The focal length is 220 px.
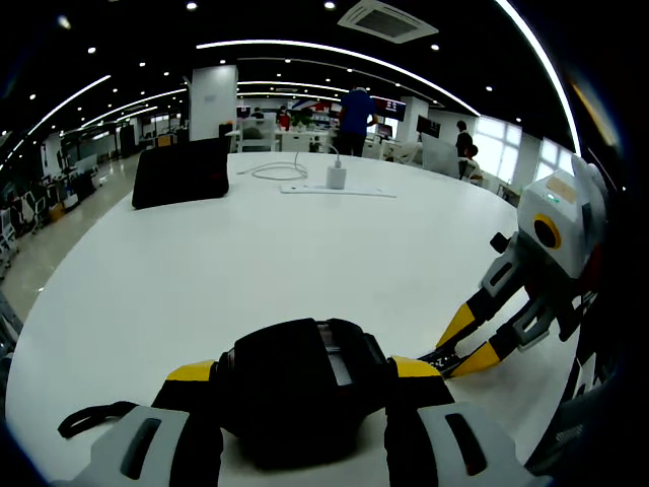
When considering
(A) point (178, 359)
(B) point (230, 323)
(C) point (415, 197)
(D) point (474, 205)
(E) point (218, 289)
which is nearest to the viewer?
(A) point (178, 359)

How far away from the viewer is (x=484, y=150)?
392.6cm

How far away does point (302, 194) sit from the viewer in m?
0.45

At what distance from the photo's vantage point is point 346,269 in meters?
0.26

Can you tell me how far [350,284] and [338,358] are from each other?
0.16 metres

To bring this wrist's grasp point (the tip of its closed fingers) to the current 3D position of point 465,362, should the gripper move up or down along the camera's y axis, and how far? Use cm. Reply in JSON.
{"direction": "down", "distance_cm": 2.8}

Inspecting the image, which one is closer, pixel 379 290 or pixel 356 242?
pixel 379 290

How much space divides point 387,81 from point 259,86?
12.110 ft

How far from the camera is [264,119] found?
2433 millimetres

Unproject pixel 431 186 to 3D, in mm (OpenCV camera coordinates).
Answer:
(469, -279, 729)

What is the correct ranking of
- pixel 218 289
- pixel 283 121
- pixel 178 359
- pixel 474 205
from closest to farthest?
1. pixel 178 359
2. pixel 218 289
3. pixel 474 205
4. pixel 283 121

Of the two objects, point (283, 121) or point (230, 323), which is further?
point (283, 121)

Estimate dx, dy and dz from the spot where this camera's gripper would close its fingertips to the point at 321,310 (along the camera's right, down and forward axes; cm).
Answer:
(0.5, -0.7, 8.4)

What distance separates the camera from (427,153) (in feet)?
4.04

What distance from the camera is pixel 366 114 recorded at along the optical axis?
8.051 feet

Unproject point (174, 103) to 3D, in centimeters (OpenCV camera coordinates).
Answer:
(-376.2, -416.5, 385.7)

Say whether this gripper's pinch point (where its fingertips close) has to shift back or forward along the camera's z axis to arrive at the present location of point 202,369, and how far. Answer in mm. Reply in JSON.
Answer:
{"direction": "back", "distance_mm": 36}

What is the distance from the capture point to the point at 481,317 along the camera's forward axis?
0.457ft

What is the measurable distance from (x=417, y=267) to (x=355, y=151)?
2973 mm

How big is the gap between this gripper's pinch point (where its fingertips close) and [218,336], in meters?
0.10

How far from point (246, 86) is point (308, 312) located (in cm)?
697.1

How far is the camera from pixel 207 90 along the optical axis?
3.60 m

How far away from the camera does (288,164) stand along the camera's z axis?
0.69 metres

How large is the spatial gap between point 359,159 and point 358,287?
901mm

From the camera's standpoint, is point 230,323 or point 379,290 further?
point 379,290

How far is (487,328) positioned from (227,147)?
56.3 cm

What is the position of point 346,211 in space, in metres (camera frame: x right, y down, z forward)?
(0.063, -0.085, 0.397)
